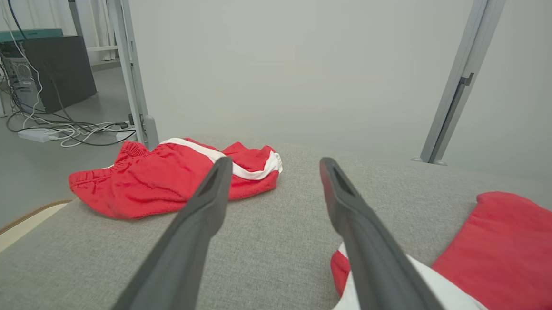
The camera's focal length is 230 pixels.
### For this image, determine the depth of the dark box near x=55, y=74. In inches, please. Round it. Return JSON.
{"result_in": 58}

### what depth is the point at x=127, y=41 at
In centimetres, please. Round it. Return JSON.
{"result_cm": 80}

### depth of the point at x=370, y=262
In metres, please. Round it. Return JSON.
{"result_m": 0.06}

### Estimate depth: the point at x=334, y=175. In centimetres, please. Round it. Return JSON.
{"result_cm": 9}

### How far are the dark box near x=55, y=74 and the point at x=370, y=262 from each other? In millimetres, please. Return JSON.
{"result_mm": 2091}

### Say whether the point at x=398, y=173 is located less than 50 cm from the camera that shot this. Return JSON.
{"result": true}

